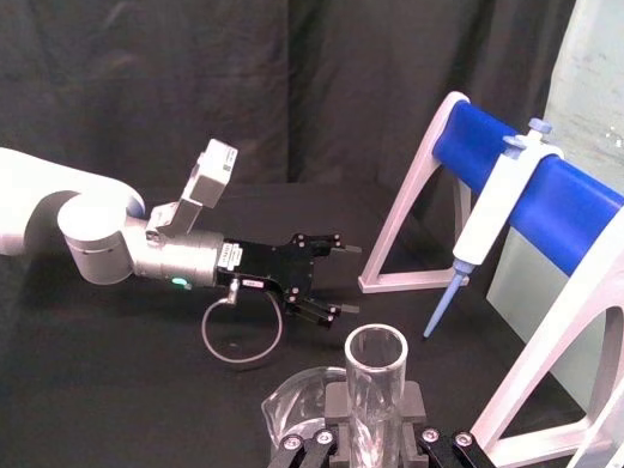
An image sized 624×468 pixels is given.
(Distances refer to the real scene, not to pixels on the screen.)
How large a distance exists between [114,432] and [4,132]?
1.917 ft

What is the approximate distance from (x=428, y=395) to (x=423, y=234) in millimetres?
339

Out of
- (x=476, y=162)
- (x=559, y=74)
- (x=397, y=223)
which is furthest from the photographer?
(x=559, y=74)

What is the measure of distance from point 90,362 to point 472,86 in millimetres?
747

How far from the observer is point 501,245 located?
1010 millimetres

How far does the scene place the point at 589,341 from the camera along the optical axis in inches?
32.95

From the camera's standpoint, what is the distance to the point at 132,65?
2.490ft

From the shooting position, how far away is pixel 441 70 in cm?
85.3

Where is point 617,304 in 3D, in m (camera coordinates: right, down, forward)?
(0.227, 0.053, 0.335)

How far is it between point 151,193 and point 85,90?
191 millimetres

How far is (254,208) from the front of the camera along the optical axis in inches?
32.29

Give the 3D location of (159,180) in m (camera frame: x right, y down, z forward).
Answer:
(-0.274, -0.097, 0.871)

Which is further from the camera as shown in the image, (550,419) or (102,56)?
(102,56)

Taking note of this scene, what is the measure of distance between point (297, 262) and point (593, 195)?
0.28 metres

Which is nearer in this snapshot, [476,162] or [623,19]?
[476,162]

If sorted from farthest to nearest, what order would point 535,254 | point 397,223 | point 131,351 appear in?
1. point 535,254
2. point 397,223
3. point 131,351

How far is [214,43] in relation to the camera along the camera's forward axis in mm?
761

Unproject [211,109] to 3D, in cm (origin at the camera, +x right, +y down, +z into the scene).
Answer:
(-17.0, -21.1, 81.4)

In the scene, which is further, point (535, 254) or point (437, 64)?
point (535, 254)

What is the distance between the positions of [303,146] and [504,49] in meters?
0.39

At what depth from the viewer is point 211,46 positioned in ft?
2.50

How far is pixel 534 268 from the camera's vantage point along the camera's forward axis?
938 mm

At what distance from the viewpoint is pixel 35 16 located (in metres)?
0.71
